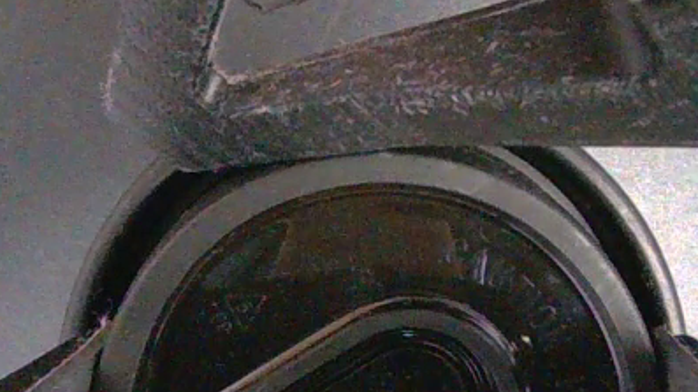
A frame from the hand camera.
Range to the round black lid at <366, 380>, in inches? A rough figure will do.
The camera is 4 inches from the round black lid at <366, 380>.

